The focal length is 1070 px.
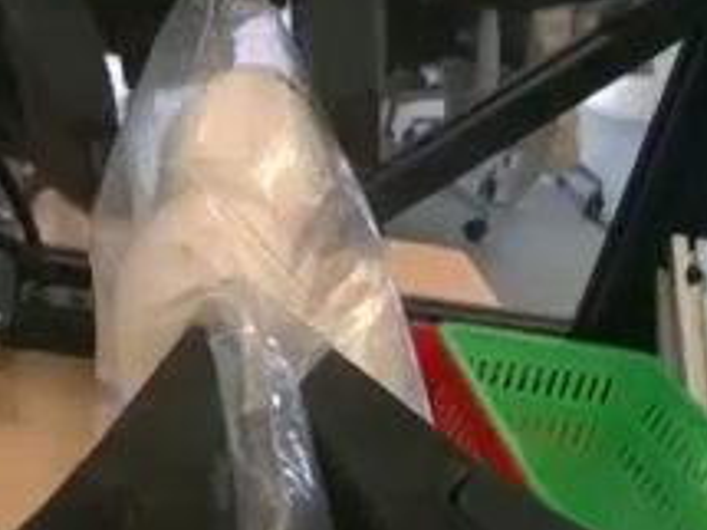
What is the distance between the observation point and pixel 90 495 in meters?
0.068

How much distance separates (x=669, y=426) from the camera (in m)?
0.512

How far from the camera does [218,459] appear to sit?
0.248ft

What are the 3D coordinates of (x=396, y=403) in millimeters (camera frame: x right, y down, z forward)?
(3, 11, 89)

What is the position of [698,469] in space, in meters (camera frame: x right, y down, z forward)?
(0.142, 0.085, 0.489)

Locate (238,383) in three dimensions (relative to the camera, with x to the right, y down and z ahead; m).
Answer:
(-0.010, 0.010, 0.090)

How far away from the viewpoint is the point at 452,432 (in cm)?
45.7

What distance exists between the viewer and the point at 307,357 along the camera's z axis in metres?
0.098

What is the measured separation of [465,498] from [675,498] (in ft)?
1.476

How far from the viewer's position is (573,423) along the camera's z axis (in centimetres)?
52.6

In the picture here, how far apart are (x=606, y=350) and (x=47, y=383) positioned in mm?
256

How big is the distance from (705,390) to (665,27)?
163 mm

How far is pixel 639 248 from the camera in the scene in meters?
0.542

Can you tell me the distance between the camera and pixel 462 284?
0.696 metres

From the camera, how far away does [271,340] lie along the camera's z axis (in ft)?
0.322
